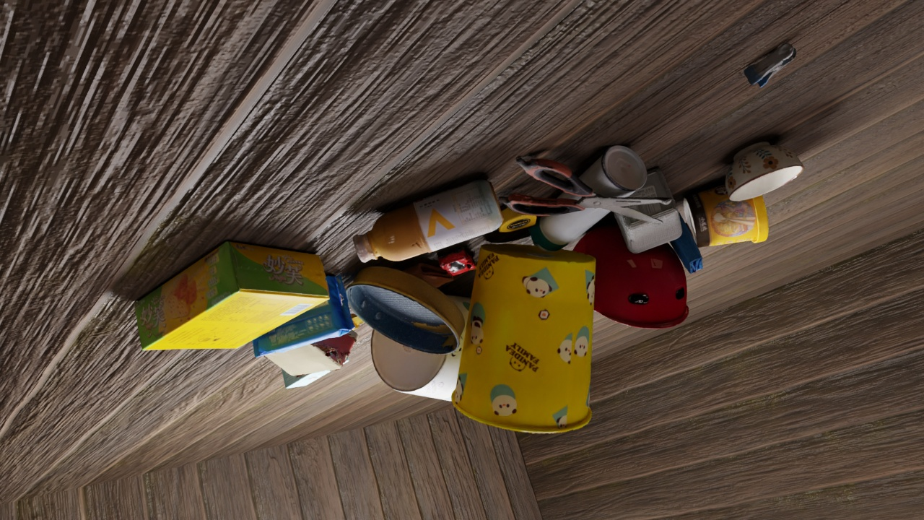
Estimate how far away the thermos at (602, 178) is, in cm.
95.1
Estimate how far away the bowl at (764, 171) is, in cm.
103.1
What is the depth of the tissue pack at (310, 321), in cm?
100.4
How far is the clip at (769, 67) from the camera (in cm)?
74.8
